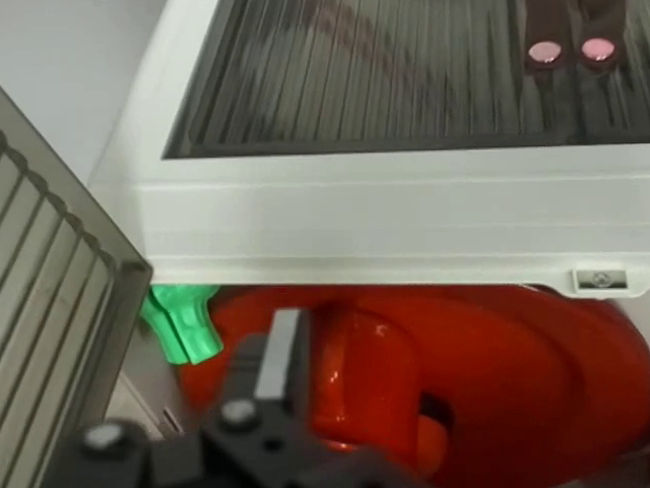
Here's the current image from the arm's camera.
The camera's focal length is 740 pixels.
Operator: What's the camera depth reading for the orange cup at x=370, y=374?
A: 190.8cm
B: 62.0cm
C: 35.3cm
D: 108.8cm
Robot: C
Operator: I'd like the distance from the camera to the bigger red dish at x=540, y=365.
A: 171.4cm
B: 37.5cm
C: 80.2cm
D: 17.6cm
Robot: B
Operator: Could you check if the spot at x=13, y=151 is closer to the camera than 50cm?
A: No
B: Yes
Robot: B
